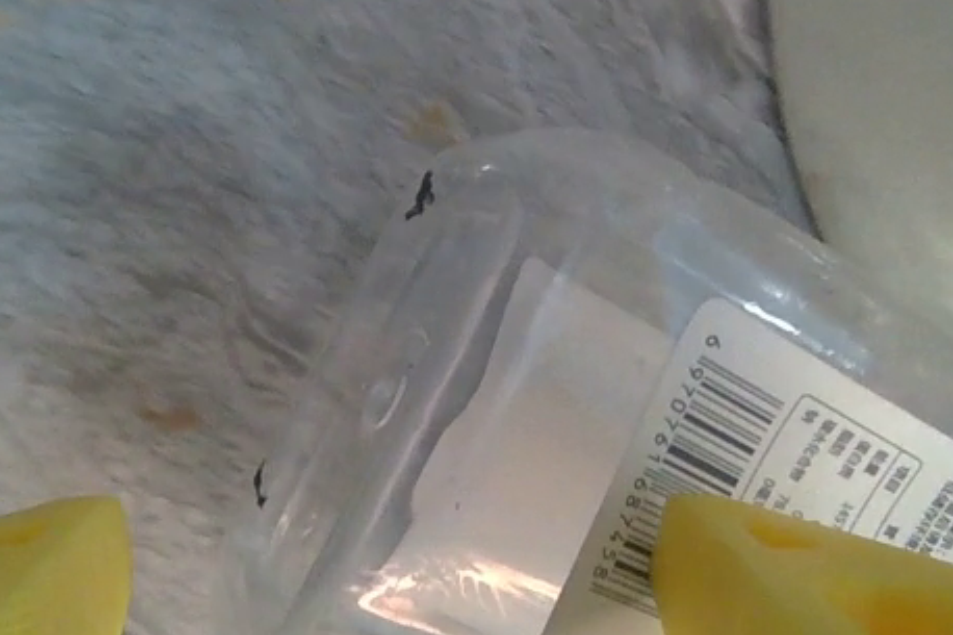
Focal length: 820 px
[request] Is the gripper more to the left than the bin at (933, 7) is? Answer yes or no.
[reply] Yes.
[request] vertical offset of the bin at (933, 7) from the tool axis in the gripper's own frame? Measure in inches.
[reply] 2.0 up
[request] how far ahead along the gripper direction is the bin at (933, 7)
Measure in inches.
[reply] 2.0
